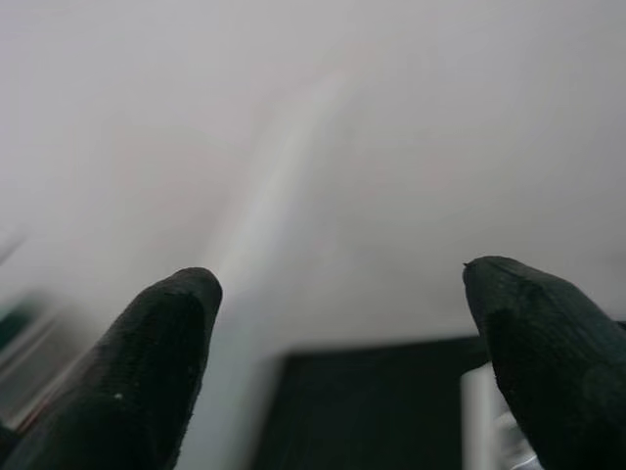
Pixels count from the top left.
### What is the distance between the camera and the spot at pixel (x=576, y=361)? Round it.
6 centimetres

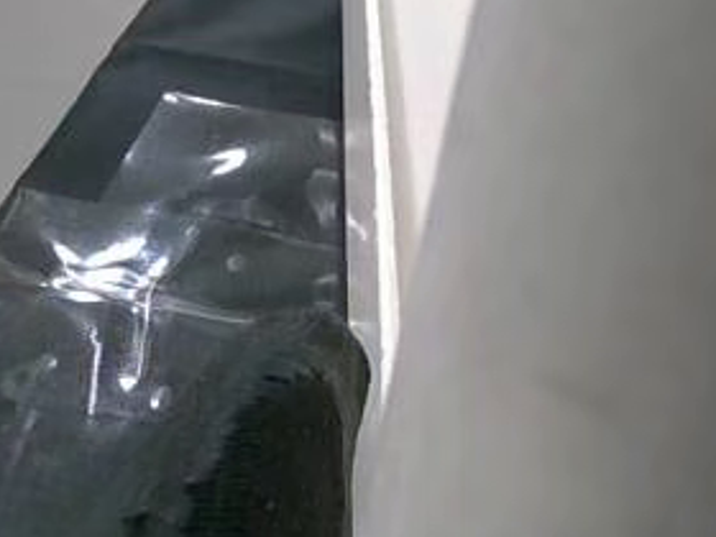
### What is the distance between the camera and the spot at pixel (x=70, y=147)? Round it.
25 centimetres

